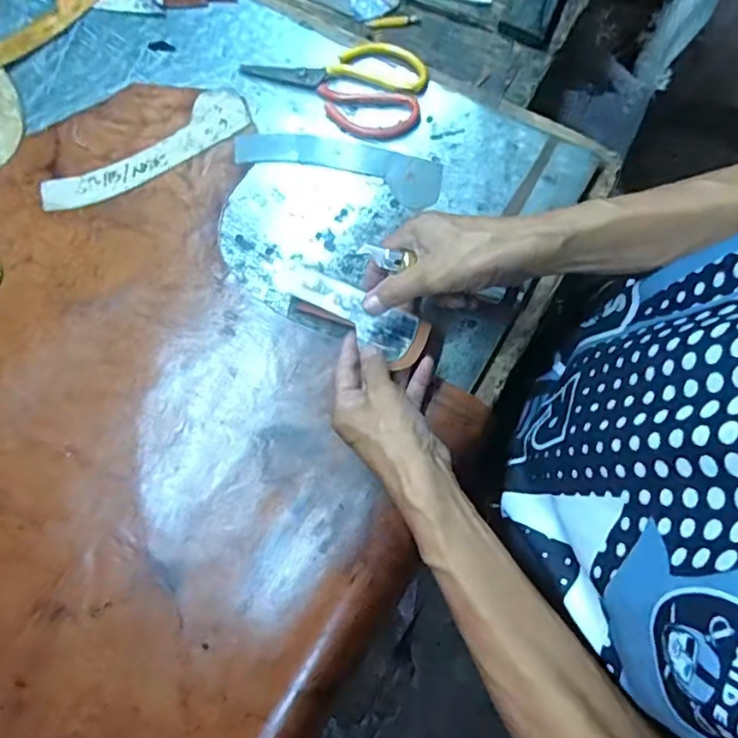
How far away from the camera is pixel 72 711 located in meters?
0.422

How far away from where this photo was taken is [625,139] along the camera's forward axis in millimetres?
1082

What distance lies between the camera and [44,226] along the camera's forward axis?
0.523m

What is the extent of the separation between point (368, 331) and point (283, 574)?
0.205m

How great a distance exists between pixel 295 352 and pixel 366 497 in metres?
0.139

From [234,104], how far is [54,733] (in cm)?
55.6

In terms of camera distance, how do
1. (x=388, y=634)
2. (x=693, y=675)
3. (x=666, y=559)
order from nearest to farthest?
1. (x=693, y=675)
2. (x=666, y=559)
3. (x=388, y=634)

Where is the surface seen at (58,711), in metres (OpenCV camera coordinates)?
(-0.231, 0.254, 0.422)

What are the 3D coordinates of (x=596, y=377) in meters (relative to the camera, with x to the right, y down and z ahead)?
(0.152, 0.005, 0.379)

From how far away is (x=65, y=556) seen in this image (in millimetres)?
456

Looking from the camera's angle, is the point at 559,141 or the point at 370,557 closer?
the point at 370,557

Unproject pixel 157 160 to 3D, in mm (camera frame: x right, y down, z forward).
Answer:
(-201, -199, 541)

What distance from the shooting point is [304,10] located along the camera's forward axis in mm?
603

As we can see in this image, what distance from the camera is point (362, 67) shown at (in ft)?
1.846

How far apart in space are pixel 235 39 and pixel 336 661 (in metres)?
0.593

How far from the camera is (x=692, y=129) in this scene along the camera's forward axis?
1.632 m

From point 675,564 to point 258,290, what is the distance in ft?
1.260

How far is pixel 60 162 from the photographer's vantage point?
1.775 feet

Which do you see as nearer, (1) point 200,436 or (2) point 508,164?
(1) point 200,436

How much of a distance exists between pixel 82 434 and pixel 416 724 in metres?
1.076

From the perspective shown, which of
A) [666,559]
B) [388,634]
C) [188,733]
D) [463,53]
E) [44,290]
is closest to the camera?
[666,559]

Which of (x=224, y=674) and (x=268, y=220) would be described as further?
(x=268, y=220)

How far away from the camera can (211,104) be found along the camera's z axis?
21.99 inches
